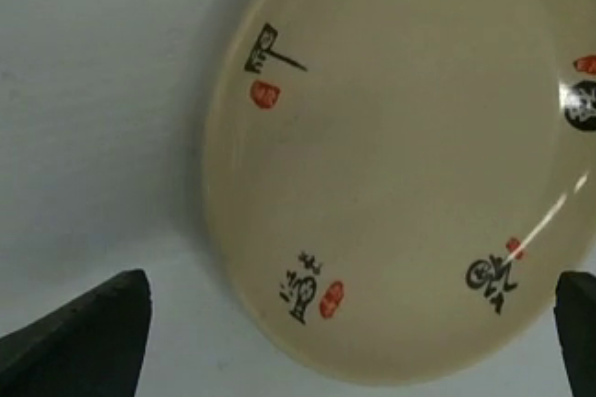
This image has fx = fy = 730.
Left of the end effector or right of it, where's the small round beige plate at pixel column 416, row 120?
=> Right, I think.
Is the gripper going to be short of the small round beige plate even after moving 0.1 m in the direction it points?
=> nope
